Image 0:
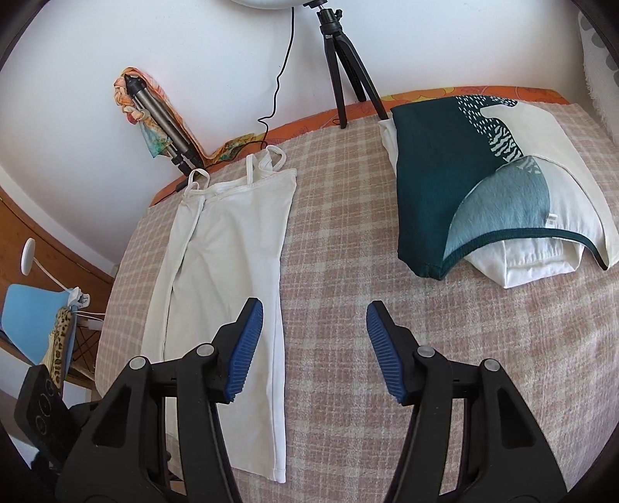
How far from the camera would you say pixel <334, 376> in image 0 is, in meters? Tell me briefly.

Estimated at 0.181 metres.

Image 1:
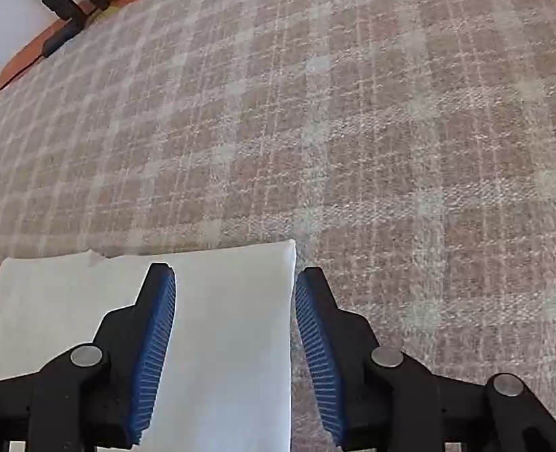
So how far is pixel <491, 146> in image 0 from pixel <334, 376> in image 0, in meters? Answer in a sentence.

I get 0.263 metres.

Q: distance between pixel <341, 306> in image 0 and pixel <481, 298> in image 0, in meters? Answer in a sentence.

I'd say 0.128 metres.

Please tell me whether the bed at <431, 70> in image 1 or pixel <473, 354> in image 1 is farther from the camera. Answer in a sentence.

That would be the bed at <431, 70> in image 1.

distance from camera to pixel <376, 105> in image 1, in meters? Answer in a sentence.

Pixel <376, 105> in image 1 sits about 0.170 metres away.

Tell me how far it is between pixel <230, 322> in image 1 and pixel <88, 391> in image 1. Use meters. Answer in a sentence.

I'd say 0.091 metres.

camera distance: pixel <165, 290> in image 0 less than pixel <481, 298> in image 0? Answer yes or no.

no

